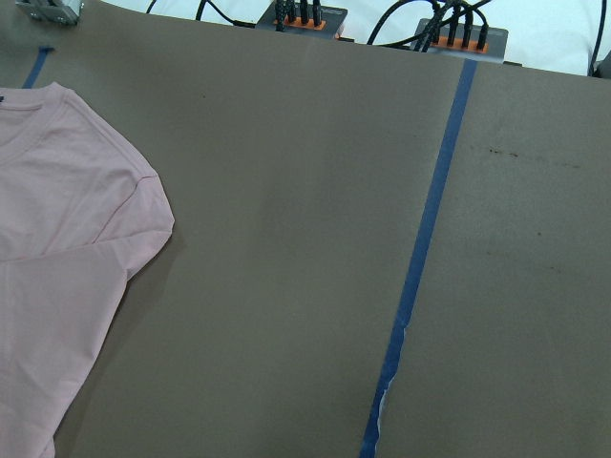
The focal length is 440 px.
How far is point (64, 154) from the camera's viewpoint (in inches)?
15.77

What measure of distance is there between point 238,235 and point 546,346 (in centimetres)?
23.3

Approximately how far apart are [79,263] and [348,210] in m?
0.22

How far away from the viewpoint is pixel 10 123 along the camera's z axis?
421 millimetres

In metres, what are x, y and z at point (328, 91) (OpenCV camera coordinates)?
(0.019, -0.116, 0.376)

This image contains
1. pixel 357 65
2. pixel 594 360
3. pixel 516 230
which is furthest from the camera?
pixel 357 65

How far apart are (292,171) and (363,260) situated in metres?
0.09

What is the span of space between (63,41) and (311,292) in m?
0.36

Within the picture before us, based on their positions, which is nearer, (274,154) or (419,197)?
(419,197)

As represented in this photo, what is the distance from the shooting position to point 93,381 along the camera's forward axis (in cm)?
33.3

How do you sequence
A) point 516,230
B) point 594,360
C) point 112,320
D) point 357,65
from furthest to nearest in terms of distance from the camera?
point 357,65 > point 112,320 > point 516,230 > point 594,360

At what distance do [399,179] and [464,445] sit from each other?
189 millimetres

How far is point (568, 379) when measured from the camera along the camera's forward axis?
11.16 inches

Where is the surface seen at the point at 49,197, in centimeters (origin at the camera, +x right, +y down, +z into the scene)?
(-22.7, -2.6, 38.9)

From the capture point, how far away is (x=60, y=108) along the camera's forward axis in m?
0.41

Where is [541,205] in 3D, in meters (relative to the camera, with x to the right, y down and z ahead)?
(0.170, -0.016, 0.319)

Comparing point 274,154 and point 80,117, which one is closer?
point 274,154

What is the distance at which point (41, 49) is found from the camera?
1.455ft

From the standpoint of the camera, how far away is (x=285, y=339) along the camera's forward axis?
0.32m

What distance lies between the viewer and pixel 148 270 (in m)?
0.35

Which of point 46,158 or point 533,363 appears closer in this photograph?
point 533,363

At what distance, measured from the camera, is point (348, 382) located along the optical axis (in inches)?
11.98

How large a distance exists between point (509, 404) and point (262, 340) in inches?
6.72
